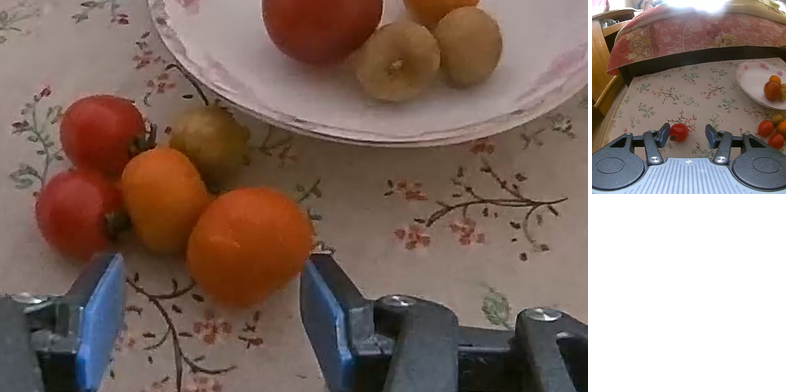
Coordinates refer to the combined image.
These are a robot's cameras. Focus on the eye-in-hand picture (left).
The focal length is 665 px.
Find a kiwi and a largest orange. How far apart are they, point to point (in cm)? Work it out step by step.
Kiwi: pixel (210, 140), depth ≈ 21.1 cm
Largest orange: pixel (250, 244), depth ≈ 17.7 cm
Difference across the image ≈ 2.9 cm
Depth difference = 21.1 - 17.7 = 3.4 cm
Distance = sqrt(difference across the image^2 + depth difference^2) = sqrt(2.9^2 + 3.4^2) = 4.5 cm
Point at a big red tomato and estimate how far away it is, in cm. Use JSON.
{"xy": [323, 1], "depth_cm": 22.1}
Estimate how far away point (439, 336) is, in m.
0.086
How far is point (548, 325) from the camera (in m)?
0.082
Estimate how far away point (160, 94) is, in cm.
25.6
